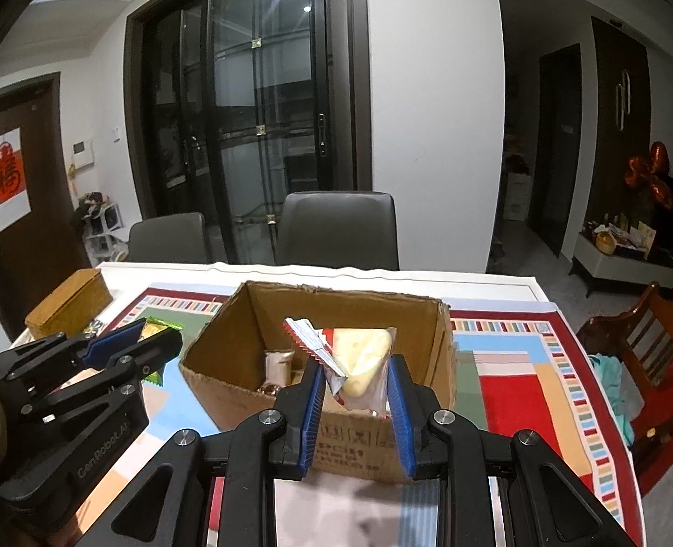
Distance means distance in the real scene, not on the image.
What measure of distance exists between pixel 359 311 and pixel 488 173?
3.798 ft

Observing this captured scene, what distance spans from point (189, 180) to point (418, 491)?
1941mm

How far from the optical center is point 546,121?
217.6 cm

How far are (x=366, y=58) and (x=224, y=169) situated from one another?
100.2 centimetres

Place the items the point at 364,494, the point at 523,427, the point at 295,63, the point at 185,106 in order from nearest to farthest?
the point at 364,494 → the point at 523,427 → the point at 295,63 → the point at 185,106

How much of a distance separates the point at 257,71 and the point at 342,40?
466 millimetres

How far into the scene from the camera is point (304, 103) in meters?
1.258

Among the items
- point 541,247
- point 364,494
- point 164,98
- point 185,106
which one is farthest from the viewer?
point 541,247

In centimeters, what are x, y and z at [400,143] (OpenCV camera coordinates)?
(27.5, -57.8, 115.7)

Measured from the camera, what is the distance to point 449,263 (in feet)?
4.554

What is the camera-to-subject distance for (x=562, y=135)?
1922 mm

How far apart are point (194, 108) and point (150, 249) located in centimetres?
109.0

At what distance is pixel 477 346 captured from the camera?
41.8cm

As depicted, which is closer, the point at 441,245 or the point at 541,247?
the point at 441,245

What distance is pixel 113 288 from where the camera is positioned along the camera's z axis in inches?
27.11

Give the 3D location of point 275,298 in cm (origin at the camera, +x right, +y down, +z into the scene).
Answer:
(-7.2, 2.9, 33.8)

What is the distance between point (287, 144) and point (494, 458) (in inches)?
60.87

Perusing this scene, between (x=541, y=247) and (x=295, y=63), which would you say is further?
(x=541, y=247)

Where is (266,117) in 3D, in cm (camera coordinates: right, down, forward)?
(-37.8, -82.0, 132.9)

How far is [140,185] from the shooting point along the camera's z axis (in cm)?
157.5

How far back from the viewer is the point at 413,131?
1117 mm

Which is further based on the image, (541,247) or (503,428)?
(541,247)

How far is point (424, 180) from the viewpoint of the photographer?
121.7 cm
